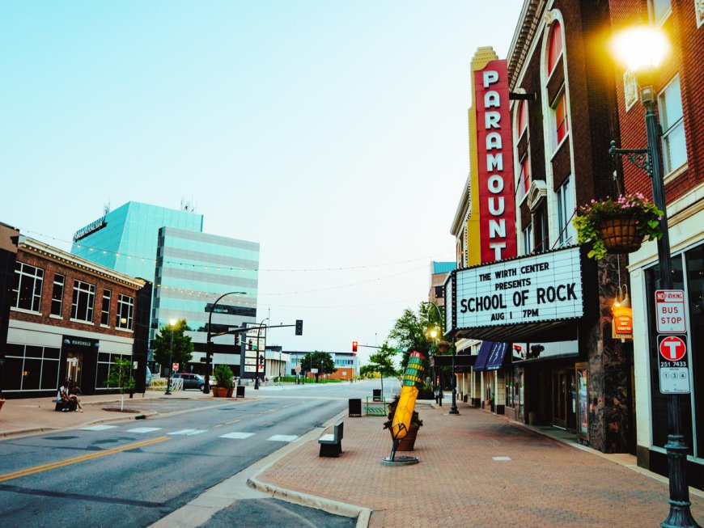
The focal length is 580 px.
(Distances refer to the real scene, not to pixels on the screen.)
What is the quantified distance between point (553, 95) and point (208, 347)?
3823 centimetres

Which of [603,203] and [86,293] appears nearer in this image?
[603,203]

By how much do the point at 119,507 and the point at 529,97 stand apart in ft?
69.3

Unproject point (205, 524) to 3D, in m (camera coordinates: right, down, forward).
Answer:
(-2.10, 3.74, 8.30)

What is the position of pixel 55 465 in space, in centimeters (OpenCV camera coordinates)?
(-628, 427, 1224)

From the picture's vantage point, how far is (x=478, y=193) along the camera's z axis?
23.0 m

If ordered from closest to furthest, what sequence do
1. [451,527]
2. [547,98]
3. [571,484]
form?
1. [451,527]
2. [571,484]
3. [547,98]

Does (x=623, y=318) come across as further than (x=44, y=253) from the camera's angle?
No

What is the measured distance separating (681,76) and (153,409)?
27254 millimetres

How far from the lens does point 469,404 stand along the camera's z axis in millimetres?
42938

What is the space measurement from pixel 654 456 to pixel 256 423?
16548 mm

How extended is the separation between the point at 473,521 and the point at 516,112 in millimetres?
22416

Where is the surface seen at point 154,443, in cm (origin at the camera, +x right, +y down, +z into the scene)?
(-568, 518, 1667)

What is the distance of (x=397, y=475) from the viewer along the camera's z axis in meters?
11.9

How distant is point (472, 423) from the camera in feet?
82.6

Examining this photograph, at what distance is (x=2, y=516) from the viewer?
8.06 m

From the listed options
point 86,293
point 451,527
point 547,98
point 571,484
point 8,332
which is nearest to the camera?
point 451,527

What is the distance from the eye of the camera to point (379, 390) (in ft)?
148

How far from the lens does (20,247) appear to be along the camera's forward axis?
106 feet

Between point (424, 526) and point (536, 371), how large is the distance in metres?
18.1

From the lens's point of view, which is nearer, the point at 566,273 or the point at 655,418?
the point at 655,418

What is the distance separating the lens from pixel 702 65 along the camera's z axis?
10.7 m

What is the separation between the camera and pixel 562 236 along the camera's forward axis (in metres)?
20.3
